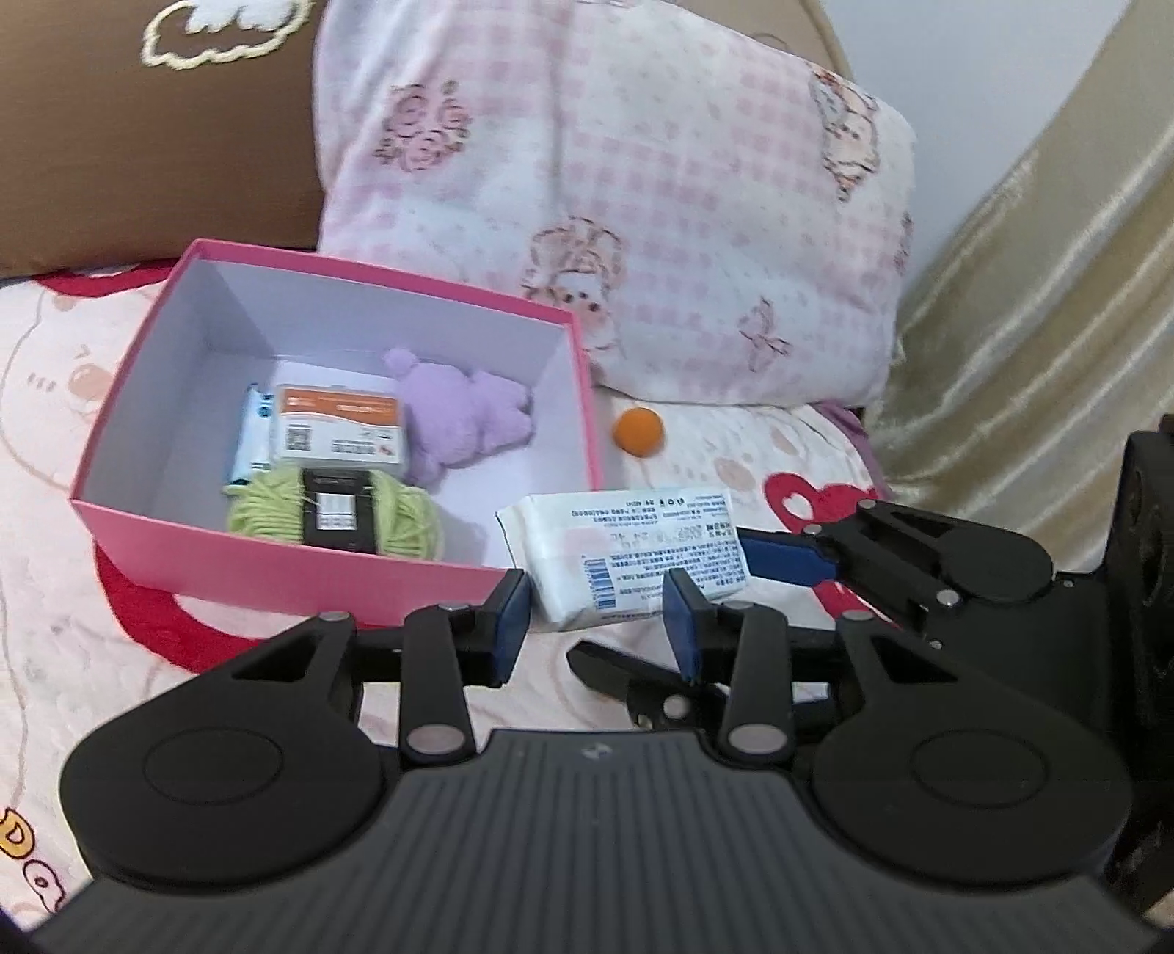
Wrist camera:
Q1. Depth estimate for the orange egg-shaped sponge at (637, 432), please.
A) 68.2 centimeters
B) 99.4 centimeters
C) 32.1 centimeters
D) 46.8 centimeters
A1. D) 46.8 centimeters

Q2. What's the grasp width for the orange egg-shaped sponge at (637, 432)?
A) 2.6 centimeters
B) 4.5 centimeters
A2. B) 4.5 centimeters

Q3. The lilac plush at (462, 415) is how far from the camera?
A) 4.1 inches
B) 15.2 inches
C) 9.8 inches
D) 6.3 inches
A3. B) 15.2 inches

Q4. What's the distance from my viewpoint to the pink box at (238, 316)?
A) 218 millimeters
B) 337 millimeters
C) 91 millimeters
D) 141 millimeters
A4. B) 337 millimeters

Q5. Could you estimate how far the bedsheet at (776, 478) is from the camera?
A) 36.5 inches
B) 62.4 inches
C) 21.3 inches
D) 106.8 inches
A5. C) 21.3 inches

